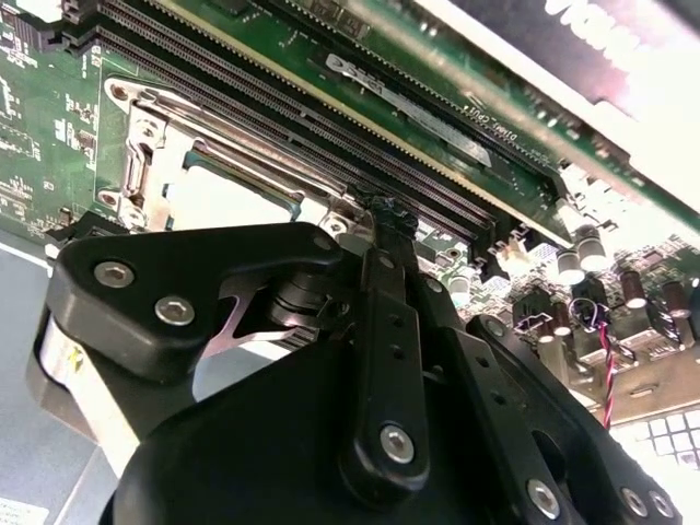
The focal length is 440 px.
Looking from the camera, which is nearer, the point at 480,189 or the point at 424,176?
the point at 480,189

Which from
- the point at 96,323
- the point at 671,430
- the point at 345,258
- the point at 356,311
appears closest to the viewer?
the point at 96,323

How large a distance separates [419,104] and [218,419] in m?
0.088

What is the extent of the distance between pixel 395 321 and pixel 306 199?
0.070 meters

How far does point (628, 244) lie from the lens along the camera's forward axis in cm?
14.5

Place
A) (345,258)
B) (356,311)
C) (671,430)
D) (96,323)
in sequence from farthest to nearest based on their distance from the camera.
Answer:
(671,430)
(345,258)
(356,311)
(96,323)

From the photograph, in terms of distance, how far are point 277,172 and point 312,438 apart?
101 mm

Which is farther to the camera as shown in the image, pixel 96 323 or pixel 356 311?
pixel 356 311

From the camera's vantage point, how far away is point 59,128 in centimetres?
15.3

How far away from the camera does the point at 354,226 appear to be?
0.149m

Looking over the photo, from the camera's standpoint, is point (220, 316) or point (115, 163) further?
point (115, 163)

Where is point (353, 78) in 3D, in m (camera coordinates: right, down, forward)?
(0.001, -0.041, 0.098)

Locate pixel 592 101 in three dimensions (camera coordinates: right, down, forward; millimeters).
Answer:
(24, -16, 43)

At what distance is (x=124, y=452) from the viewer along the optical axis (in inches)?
2.55

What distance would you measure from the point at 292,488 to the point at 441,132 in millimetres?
84

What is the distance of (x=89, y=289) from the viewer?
0.068 m

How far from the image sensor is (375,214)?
14.3 cm

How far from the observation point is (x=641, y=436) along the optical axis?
0.157m

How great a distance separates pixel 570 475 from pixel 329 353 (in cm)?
5.4

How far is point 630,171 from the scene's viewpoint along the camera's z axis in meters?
0.049

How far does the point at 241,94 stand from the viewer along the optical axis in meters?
0.127

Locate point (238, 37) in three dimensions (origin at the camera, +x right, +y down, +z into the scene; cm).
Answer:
(-2.1, -4.3, 8.4)

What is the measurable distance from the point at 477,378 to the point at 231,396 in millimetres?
46
